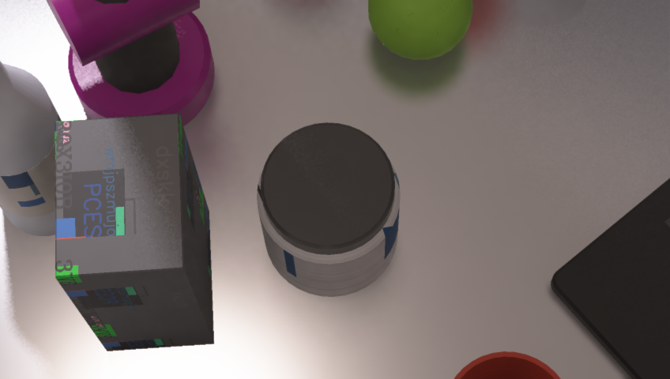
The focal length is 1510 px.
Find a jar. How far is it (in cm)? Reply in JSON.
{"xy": [329, 209], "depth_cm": 88.1}
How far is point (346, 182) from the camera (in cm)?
88.6
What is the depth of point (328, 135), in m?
0.896
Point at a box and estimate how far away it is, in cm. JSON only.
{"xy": [133, 231], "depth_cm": 80.4}
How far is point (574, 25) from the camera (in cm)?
102.6
